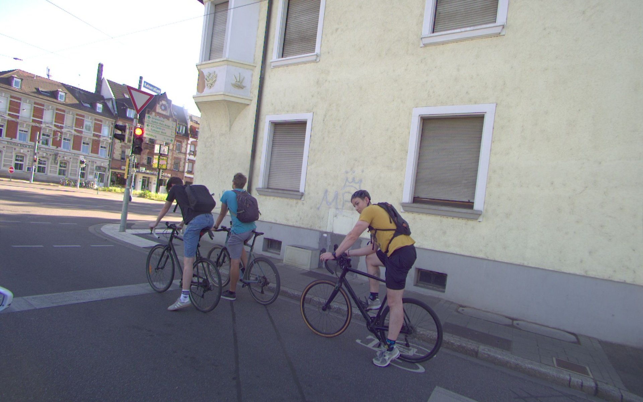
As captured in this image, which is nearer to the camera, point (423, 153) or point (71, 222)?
point (423, 153)

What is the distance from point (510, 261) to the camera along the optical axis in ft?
19.1

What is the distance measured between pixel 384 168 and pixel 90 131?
196 feet

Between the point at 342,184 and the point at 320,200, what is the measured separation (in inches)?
27.1

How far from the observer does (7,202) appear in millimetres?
13778

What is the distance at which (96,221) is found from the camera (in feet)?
39.9

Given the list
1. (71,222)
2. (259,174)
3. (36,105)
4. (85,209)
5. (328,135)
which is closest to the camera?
(328,135)

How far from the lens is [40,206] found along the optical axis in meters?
14.1

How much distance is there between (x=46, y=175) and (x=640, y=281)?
6210 cm

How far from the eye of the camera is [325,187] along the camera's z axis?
7.85m

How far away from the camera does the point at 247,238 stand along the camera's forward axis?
502 cm

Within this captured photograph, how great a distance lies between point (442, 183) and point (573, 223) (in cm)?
221

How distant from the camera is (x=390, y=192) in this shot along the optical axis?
701 centimetres

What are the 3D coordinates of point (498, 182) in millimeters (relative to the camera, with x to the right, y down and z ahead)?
(3172, -473, 5967)

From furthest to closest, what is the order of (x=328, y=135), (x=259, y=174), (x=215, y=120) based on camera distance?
1. (x=215, y=120)
2. (x=259, y=174)
3. (x=328, y=135)

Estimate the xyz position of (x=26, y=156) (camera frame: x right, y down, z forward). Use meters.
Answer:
(-40.73, -7.07, 45.47)

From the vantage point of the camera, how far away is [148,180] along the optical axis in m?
65.6

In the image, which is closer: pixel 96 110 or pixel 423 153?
pixel 423 153

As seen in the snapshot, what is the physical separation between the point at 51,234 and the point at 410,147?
9044 mm

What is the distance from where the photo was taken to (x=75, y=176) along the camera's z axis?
50.6 meters

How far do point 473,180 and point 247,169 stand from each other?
577 cm

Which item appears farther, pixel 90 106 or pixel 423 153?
pixel 90 106

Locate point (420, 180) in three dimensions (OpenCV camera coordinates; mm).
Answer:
(2017, -594, 6860)
